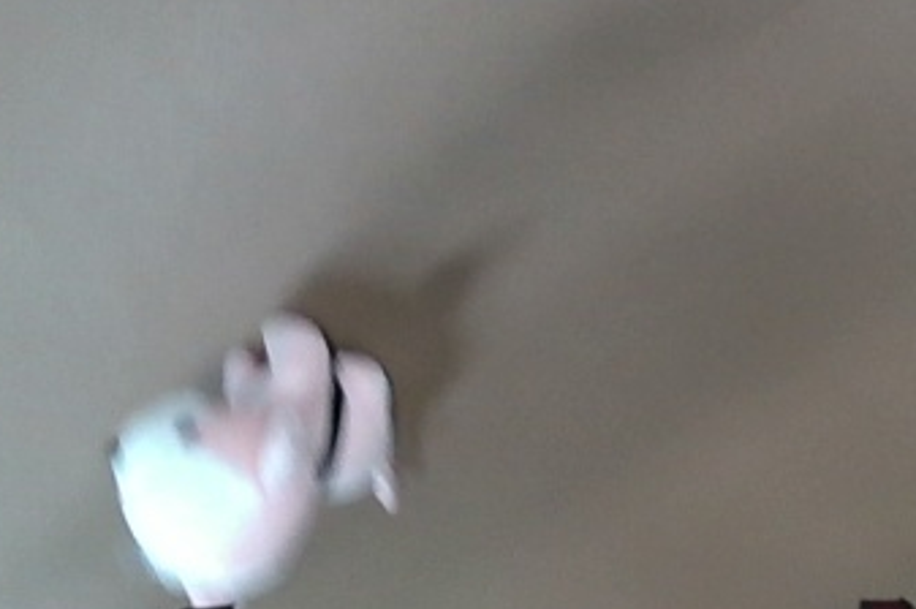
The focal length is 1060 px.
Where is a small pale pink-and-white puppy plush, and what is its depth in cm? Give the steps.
Position in the image: (226, 477)
Opposite edges: (136, 538), (386, 380)
Span in the image = sqrt((386 - 136)**2 + (538 - 380)**2) = 296 px
Real span ~ 17.5 cm
Distance = focal length * real span / span in the image = 1060 * 17.5 / 296 = 62.7 cm
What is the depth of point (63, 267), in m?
0.691
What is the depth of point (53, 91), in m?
0.629
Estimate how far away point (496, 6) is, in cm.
57.9
